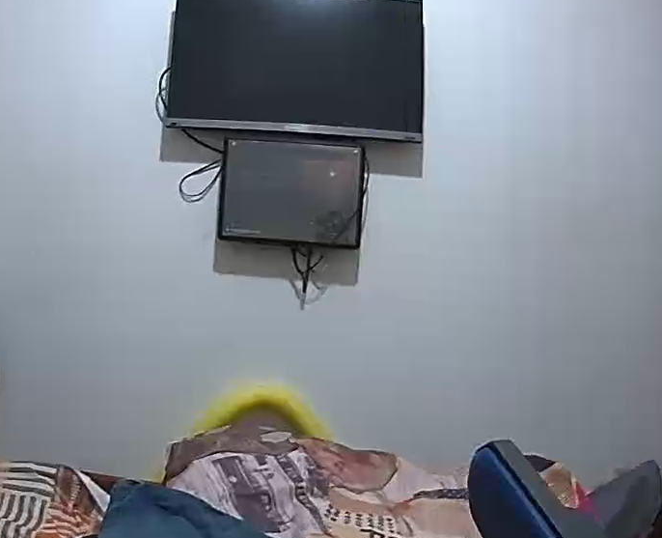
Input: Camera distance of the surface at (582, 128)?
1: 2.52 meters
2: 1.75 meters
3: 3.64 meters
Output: 2
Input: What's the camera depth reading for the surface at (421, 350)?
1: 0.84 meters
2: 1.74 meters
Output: 2
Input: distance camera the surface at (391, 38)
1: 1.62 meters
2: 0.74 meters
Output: 1
